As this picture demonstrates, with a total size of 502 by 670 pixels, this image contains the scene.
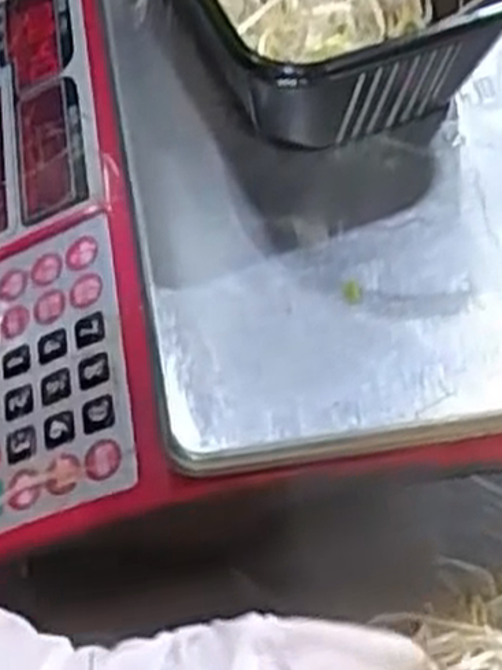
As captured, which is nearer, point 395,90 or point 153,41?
point 395,90

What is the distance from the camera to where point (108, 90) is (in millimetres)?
445

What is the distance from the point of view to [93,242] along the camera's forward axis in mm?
421

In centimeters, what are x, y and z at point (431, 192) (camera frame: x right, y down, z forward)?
(6.5, -5.2, 39.2)

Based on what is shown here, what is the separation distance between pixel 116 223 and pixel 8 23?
6.02 inches

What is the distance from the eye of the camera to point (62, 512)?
372mm

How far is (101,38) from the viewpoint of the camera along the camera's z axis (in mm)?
453

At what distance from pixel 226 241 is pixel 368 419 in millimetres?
82

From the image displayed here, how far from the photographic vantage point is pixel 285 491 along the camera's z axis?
1.251ft

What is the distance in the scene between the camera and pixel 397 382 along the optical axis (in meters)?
0.356

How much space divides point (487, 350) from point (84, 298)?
0.153m

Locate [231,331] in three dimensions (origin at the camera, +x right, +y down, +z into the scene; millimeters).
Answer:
(-7, -1, 365)

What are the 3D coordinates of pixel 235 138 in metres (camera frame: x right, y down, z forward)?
(-0.006, -0.074, 0.409)

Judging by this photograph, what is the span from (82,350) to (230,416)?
8.0 cm

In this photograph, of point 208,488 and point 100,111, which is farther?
point 100,111

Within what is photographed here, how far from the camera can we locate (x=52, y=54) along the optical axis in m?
0.485

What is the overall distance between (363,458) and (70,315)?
0.422ft

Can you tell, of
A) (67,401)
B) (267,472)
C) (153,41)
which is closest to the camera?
(267,472)

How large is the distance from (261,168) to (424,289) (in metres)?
0.077

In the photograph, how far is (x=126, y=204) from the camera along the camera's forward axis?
0.424 m

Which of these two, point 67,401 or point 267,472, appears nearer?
point 267,472

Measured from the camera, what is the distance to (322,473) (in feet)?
1.200

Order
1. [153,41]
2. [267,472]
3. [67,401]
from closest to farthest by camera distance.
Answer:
[267,472]
[67,401]
[153,41]
